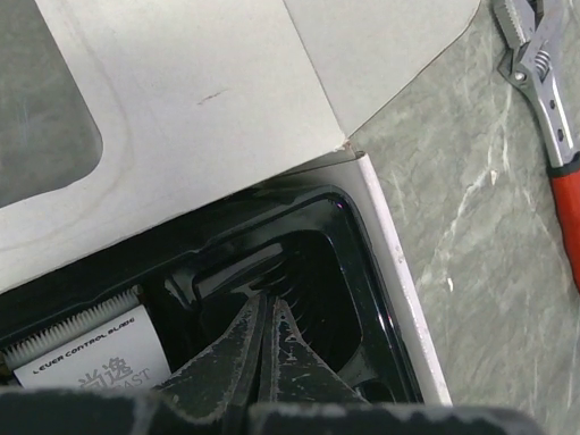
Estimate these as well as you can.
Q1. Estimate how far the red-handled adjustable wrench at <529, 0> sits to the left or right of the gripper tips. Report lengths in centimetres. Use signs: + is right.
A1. +15.1

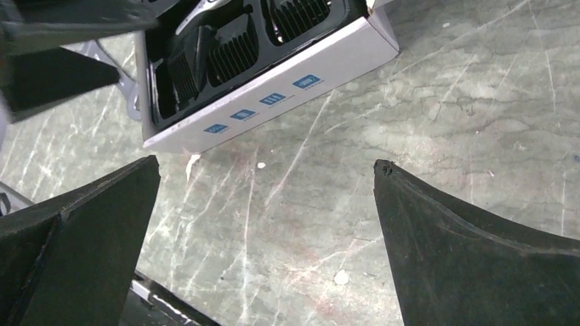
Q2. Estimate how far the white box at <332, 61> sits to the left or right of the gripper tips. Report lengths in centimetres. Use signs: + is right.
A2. +4.1

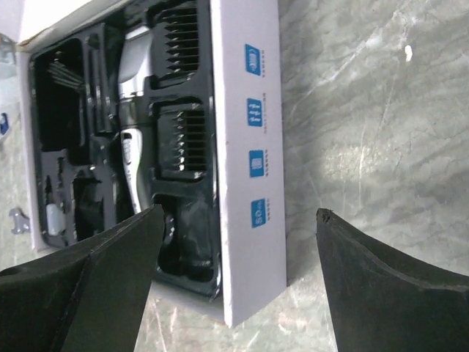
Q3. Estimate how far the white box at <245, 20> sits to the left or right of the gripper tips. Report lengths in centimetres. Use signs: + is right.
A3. +0.3

